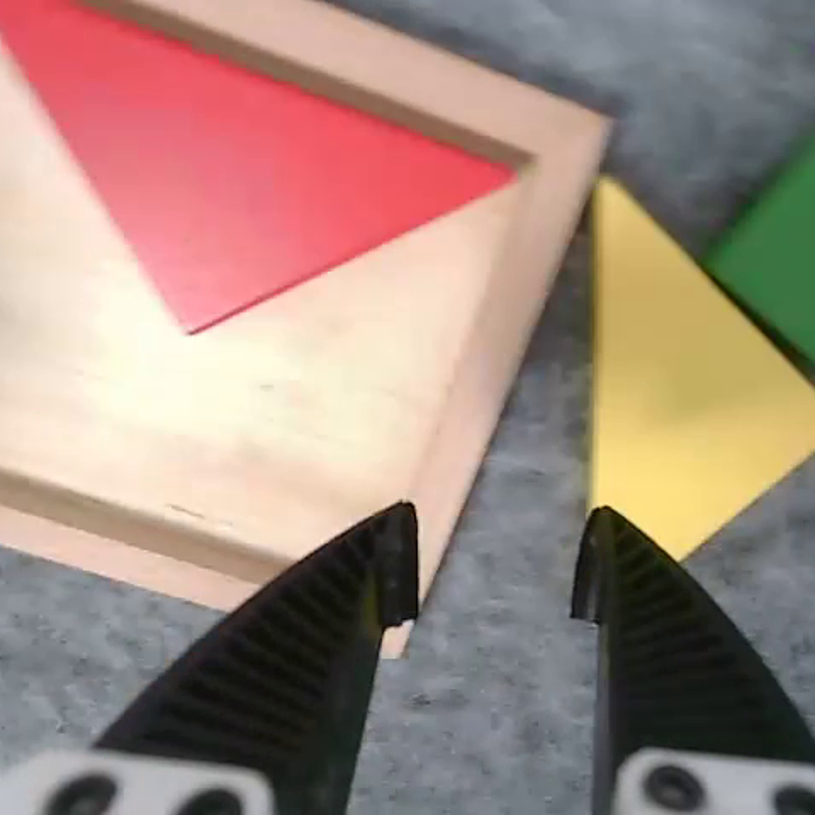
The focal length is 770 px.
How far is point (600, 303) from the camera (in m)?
0.154
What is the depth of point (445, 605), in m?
0.184
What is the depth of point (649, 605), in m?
0.103
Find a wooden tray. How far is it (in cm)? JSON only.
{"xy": [107, 442], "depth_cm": 17.2}
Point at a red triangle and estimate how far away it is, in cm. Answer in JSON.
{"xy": [243, 182], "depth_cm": 14.7}
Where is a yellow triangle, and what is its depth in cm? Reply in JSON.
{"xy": [707, 416], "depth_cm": 16.1}
